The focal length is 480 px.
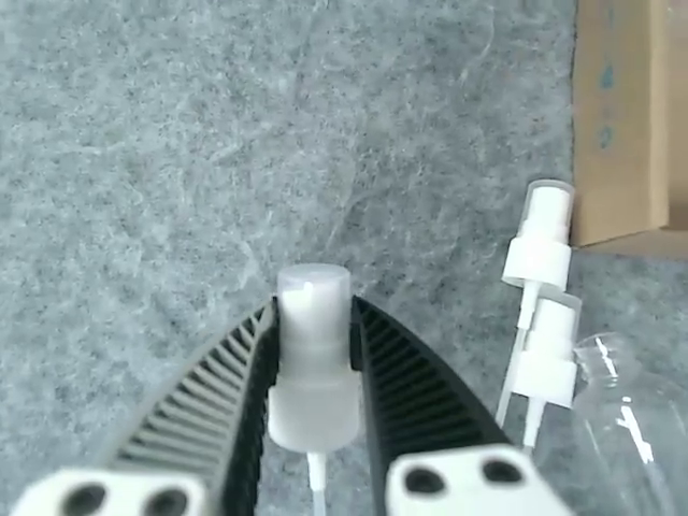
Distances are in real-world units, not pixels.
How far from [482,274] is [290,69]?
119 millimetres

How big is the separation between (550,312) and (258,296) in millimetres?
111

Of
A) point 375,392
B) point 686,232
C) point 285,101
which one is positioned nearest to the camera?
point 375,392

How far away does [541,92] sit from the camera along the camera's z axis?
0.206m

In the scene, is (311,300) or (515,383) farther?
(515,383)

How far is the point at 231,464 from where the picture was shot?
0.262 ft

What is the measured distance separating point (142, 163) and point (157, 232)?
1.20 inches

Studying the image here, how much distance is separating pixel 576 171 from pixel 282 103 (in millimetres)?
125

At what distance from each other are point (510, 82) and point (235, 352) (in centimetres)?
16.7

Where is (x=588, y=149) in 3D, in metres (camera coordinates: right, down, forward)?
(0.095, -0.043, 0.189)

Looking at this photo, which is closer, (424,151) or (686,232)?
(686,232)

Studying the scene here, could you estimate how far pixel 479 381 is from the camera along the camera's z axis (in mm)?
189

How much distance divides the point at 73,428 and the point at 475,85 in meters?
0.213

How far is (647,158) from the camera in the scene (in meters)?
0.152

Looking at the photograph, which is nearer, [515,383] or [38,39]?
[515,383]

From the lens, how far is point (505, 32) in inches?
8.32

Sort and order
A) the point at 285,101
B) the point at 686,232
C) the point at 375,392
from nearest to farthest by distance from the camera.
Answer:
the point at 375,392 < the point at 686,232 < the point at 285,101

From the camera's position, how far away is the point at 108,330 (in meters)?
0.191

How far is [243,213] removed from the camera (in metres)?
0.197

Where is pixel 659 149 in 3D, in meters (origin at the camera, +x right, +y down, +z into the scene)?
(0.097, -0.034, 0.149)

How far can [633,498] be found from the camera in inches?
7.15

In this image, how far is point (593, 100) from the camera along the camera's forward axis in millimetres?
187

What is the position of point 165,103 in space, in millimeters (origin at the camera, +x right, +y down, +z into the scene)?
(-76, -66, 207)
